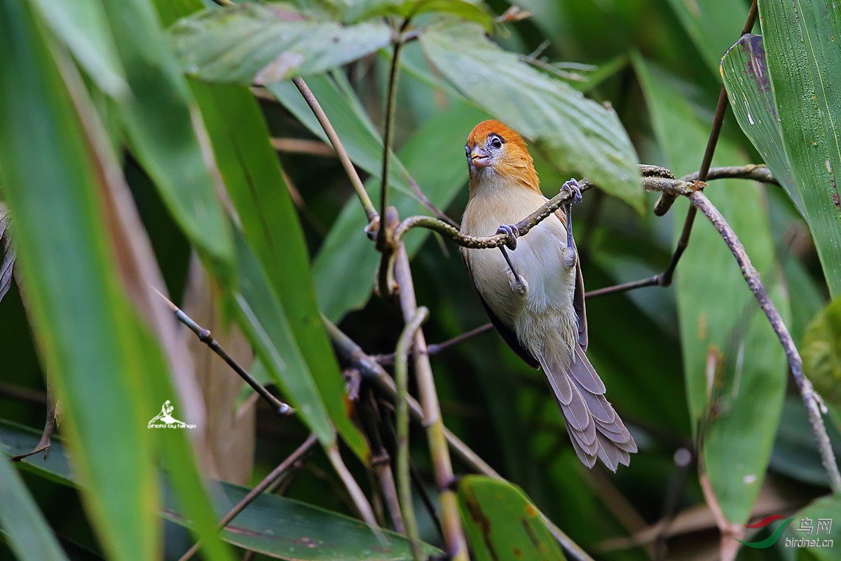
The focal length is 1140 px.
Along the camera's viewing axis, the bamboo leaf at (x=722, y=317) is 501 mm out.
The z-distance from the camera to the bird is 483 mm.
Of the pair pixel (x=450, y=64) and pixel (x=481, y=147), the one farther out is pixel (x=481, y=147).
The bird at (x=538, y=287) lies at a distance from the bamboo leaf at (x=722, y=317) of about 86 mm.
